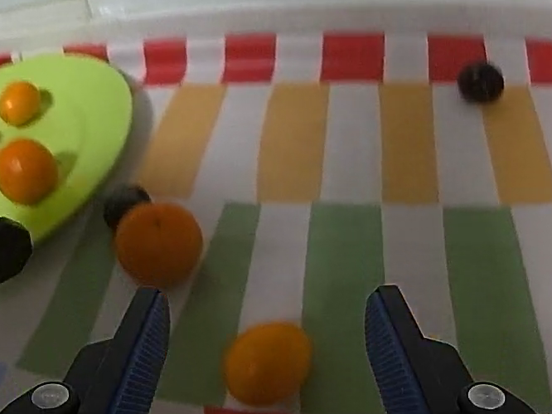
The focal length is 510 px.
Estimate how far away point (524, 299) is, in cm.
21.0
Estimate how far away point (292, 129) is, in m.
0.314
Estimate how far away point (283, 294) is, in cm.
23.1
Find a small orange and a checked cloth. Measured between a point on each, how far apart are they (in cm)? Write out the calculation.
Small orange: at (268, 362), depth ~ 18.2 cm
Checked cloth: at (550, 221), depth ~ 23.8 cm
Gap in the image plane ~ 15.4 cm
Depth gap = 23.8 - 18.2 = 5.6 cm
Straight-line distance = sqrt(gap in the image plane**2 + depth gap**2) = sqrt(15.4**2 + 5.6**2) = 16.4 cm
